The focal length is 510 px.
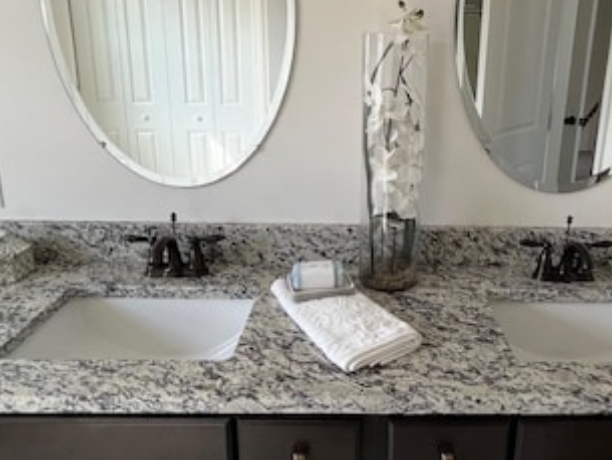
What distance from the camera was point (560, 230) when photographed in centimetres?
137

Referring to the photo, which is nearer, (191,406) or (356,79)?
(191,406)

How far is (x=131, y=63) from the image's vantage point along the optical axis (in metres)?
1.37

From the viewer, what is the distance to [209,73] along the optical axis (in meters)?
1.35

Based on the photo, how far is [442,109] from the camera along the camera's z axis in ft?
4.26

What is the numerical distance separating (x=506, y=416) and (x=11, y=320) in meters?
1.09

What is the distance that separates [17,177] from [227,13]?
0.74 metres

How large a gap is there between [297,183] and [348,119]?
0.23 m

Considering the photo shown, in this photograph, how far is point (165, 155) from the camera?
1446mm

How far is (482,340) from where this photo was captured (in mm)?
1090

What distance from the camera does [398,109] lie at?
46.4 inches

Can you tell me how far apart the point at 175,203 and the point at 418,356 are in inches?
32.0

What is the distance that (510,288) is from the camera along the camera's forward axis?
130cm

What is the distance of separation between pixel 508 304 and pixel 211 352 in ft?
2.52

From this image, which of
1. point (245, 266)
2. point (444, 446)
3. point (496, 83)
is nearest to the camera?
point (444, 446)

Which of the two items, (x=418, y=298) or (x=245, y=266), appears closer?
(x=418, y=298)

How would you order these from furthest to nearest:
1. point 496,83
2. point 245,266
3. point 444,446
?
point 245,266 → point 496,83 → point 444,446

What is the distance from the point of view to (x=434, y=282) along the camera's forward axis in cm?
135

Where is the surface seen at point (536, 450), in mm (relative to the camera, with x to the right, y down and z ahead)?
(442, 409, 961)

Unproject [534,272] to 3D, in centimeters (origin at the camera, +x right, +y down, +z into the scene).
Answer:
(64, 11, 135)

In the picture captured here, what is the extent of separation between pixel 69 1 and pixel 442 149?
1034 mm

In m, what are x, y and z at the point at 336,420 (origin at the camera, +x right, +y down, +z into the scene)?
(0.07, 0.34, 0.99)
